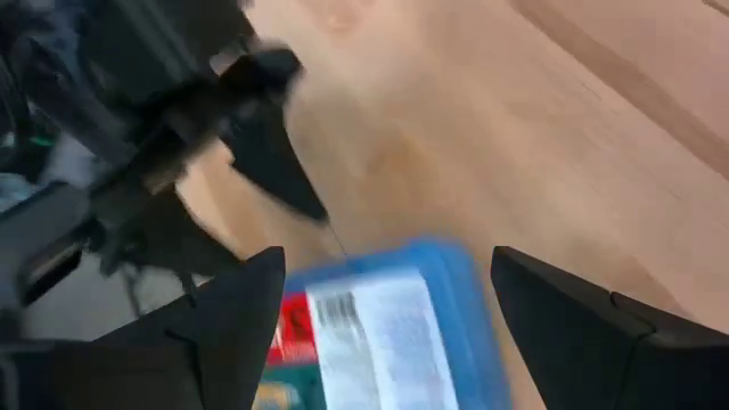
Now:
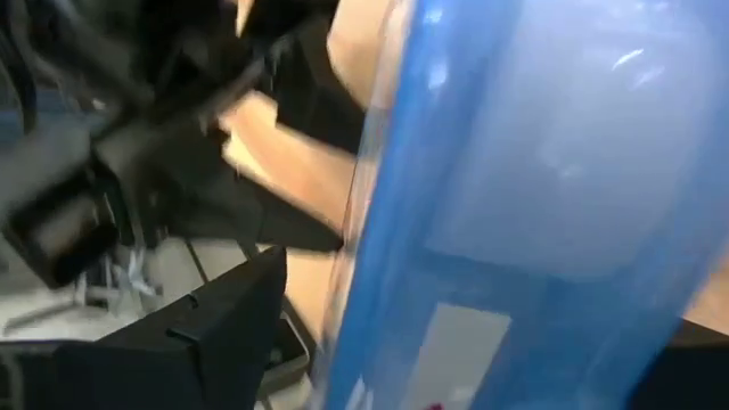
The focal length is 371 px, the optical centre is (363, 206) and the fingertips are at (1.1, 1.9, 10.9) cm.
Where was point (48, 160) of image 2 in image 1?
[58, 220]
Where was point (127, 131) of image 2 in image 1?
[118, 188]
